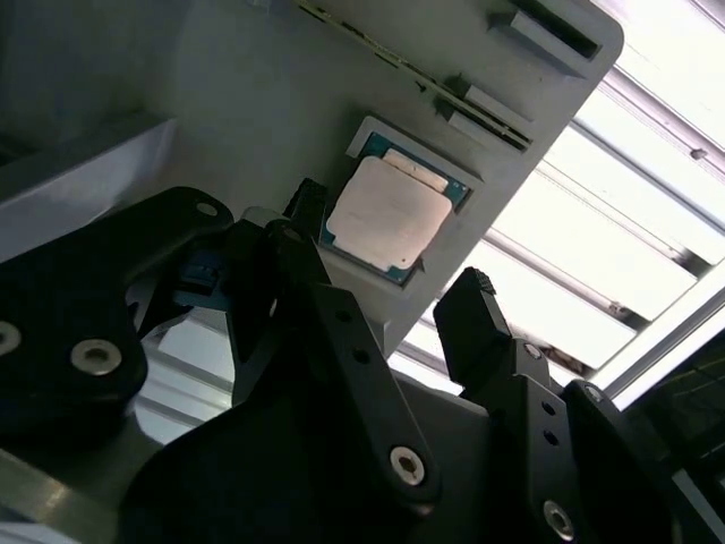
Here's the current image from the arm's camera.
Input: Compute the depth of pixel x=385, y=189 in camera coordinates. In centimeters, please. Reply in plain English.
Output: Seen from the camera, pixel x=385, y=189 lies at a depth of 18.2 cm.
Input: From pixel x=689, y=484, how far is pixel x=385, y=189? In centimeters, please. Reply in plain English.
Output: The Euclidean distance from pixel x=689, y=484 to pixel x=385, y=189 measures 172.0 cm.
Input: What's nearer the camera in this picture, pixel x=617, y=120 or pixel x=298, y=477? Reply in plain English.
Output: Of pixel x=617, y=120 and pixel x=298, y=477, nearest the camera position is pixel x=298, y=477.
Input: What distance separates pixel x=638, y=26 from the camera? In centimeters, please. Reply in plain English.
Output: From where the picture was taken, pixel x=638, y=26 is about 17.1 cm away.
